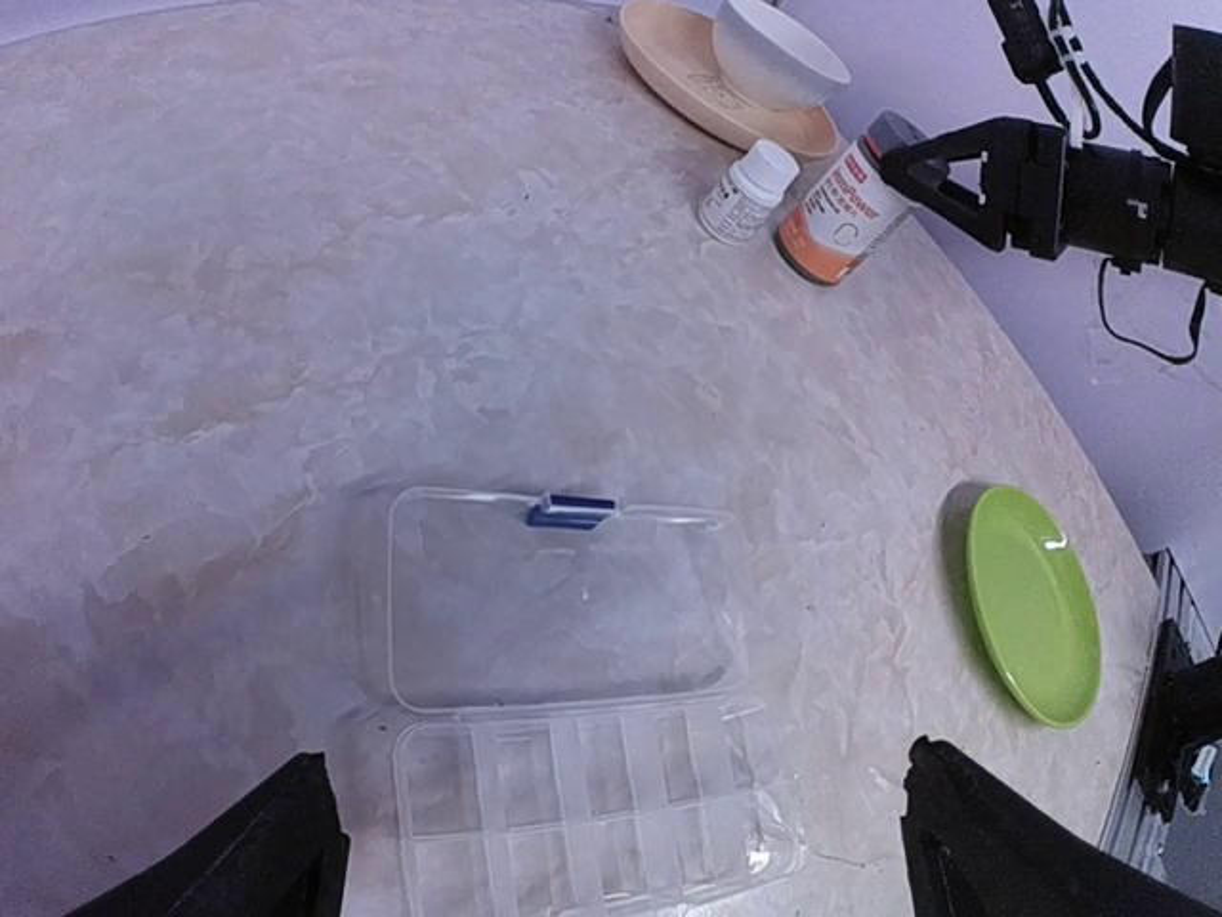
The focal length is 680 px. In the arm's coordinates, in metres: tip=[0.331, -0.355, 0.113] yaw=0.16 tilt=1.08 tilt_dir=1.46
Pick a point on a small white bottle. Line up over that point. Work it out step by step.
Small white bottle: pixel (749, 191)
Spot straight below the gripper: (458, 811)
Gap right in the picture ≈ 0.115 m
Gap up in the picture ≈ 0.293 m
Picture right, in the arm's axes = (cos(yaw), sin(yaw)) = (cos(0.16), sin(0.16)) = (0.987, 0.159)
Picture up, in the arm's axes = (-sin(yaw), cos(yaw)) = (-0.159, 0.987)
Move = gap right · picture right + gap up · picture up = 0.115 · (0.987, 0.159) + 0.293 · (-0.159, 0.987) = (0.067, 0.307) m
Target = tip + move = (0.331, -0.355) + (0.067, 0.307) = (0.398, -0.048) m
Length of the move = √(0.067² + 0.307²) = 0.314 m
Lined up before the move (within 0.02 m)? 0.314 ≥ 0.02, so no
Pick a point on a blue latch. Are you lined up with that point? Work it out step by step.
Blue latch: pixel (558, 511)
Spot straight below the gripper: (458, 811)
Gap right in the picture ≈ 0.024 m
Gap up in the picture ≈ 0.095 m
Picture right, in the arm's axes = (cos(yaw), sin(yaw)) = (cos(0.16), sin(0.16)) = (0.987, 0.159)
Picture up, in the arm's axes = (-sin(yaw), cos(yaw)) = (-0.159, 0.987)
Move = gap right · picture right + gap up · picture up = 0.024 · (0.987, 0.159) + 0.095 · (-0.159, 0.987) = (0.009, 0.098) m
Target = tip + move = (0.331, -0.355) + (0.009, 0.098) = (0.340, -0.257) m
Length of the move = √(0.009² + 0.098²) = 0.098 m
Lined up (within 0.02 m)? 0.098 ≥ 0.02, so no
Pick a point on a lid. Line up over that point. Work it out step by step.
Lid: pixel (617, 606)
Spot straight below the gripper: (458, 811)
Gap right in the picture ≈ 0.052 m
Gap up in the picture ≈ 0.072 m
Picture right, in the arm's axes = (cos(yaw), sin(yaw)) = (cos(0.16), sin(0.16)) = (0.987, 0.159)
Picture up, in the arm's axes = (-sin(yaw), cos(yaw)) = (-0.159, 0.987)
Move = gap right · picture right + gap up · picture up = 0.052 · (0.987, 0.159) + 0.072 · (-0.159, 0.987) = (0.040, 0.079) m
Target = tip + move = (0.331, -0.355) + (0.040, 0.079) = (0.371, -0.276) m
Length of the move = √(0.040² + 0.079²) = 0.089 m
Lined up before the move (within 0.02 m)? 0.089 ≥ 0.02, so no
